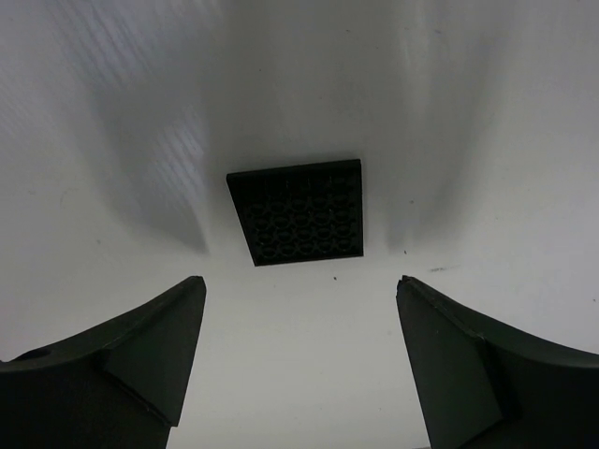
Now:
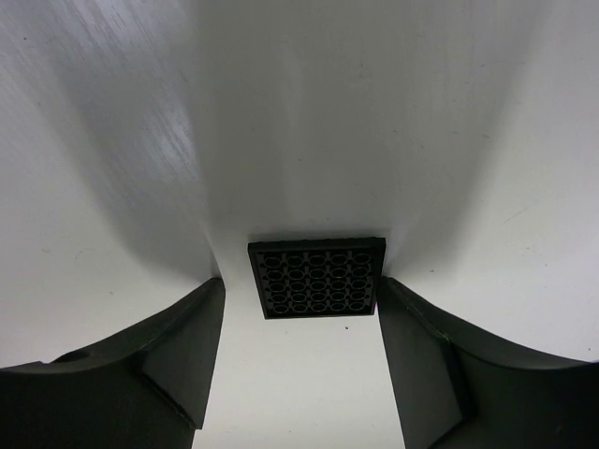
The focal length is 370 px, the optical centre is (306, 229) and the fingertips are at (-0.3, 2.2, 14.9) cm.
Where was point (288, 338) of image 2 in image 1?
[280, 290]
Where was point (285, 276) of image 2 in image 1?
[269, 212]
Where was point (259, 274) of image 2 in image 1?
[242, 210]
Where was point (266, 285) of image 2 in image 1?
[251, 225]
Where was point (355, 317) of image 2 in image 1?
[345, 259]
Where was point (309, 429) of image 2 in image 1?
[317, 415]
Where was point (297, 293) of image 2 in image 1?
[282, 231]
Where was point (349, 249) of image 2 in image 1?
[327, 174]
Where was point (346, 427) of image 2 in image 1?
[356, 412]
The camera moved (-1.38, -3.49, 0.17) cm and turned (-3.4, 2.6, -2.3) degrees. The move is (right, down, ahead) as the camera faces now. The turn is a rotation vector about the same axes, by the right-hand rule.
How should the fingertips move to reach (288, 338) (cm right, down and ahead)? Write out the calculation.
Match in image 1: (280, 290)
Lens distortion: small
Without the rotation = (280, 290) rotated by (3.4, -2.6, 2.3) degrees = (261, 266)
Shift in y = 266 − 338 = -72 px
Pixels from centre = 266 − 229 = 37 px
Depth = (focal length × move down − pixels from centre × move ahead) / shift = (370 × (-3.49) − 37 × 0.17) / (-72) = (-1291.3 − 6.29) / (-72) = -1297.59 / (-72) = 18.0 cm
Right of the camera = (x − centre x) × depth / focal length = (288 − 306) × 18.0 / 370 = -0.9 cm
Down from the camera = (y − centre y) × depth / focal length = (338 − 229) × 18.0 / 370 = 5.3 cm
Offset = (right, down, depth) − fingertips = (-0.9, 5.3, 18.0) − (-0.3, 2.2, 14.9) = (-0.6, 3.1, 3.1) cm
Would the fingertips close on that exact spot? no
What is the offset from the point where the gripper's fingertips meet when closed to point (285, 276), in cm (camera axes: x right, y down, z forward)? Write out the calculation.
Match in image 1: (269, 212)
Lens distortion: small
Without the rotation = (269, 212) rotated by (3.4, -2.6, 2.3) degrees = (253, 188)
Shift in y = 188 − 276 = -88 px
Pixels from centre = 188 − 229 = -41 px
Depth = (focal length × move down − pixels from centre × move ahead) / shift = (370 × (-3.49) − (-41) × 0.17) / (-88) = (-1291.3 − (-6.97)) / (-88) = -1284.33 / (-88) = 14.6 cm
Right of the camera = (x − centre x) × depth / focal length = (285 − 306) × 14.6 / 370 = -0.8 cm
Down from the camera = (y − centre y) × depth / focal length = (276 − 229) × 14.6 / 370 = 1.9 cm
Offset = (right, down, depth) − fingertips = (-0.8, 1.9, 14.6) − (-0.3, 2.2, 14.9) = (-0.5, -0.3, -0.3) cm
Would the fingertips close on that exact spot? yes
